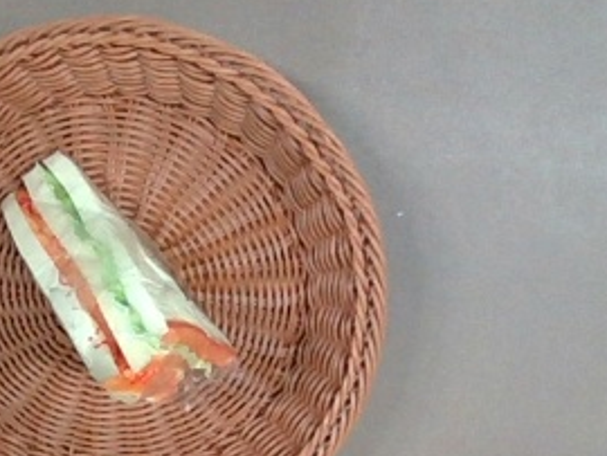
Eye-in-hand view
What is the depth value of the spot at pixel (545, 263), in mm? 519
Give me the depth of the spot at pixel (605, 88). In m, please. 0.510
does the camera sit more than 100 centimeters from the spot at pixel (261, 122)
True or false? false
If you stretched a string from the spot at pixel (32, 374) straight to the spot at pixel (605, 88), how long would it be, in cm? 35.8
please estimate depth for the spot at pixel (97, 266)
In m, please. 0.419
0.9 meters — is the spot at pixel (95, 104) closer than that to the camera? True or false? true
